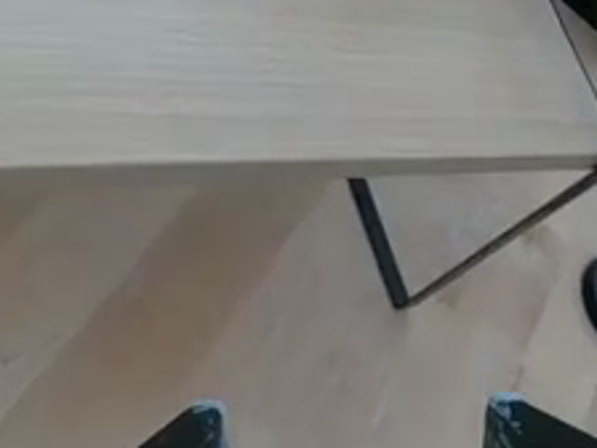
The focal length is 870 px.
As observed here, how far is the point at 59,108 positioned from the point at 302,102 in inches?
2.94

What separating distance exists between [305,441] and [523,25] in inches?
7.56

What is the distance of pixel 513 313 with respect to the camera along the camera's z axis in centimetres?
47.1

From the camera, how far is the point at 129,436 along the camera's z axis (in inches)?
13.18

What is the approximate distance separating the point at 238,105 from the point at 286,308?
0.17 metres

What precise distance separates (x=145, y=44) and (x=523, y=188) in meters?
0.34

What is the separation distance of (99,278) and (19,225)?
39 millimetres

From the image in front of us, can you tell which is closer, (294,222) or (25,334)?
(25,334)

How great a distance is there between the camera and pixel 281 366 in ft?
1.26

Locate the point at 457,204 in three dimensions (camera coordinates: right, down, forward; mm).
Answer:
(88, -10, 490)

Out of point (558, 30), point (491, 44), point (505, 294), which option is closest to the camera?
point (491, 44)

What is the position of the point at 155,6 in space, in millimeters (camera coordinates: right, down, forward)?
(-41, -61, 249)

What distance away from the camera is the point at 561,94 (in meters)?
0.33

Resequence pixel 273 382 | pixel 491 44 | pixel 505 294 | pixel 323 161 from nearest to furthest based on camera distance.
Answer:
1. pixel 323 161
2. pixel 491 44
3. pixel 273 382
4. pixel 505 294

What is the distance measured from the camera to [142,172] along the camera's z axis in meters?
0.23

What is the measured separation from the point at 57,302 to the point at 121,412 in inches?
2.04

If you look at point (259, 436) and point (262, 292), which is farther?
point (262, 292)

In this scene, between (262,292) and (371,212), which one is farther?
(371,212)

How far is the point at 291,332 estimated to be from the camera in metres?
0.40

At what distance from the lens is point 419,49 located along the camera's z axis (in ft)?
0.98

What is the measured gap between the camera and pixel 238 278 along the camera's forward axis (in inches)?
15.56

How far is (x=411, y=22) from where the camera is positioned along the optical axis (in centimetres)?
30.3

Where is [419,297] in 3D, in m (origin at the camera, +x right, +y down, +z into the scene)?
(0.060, 0.037, 0.433)
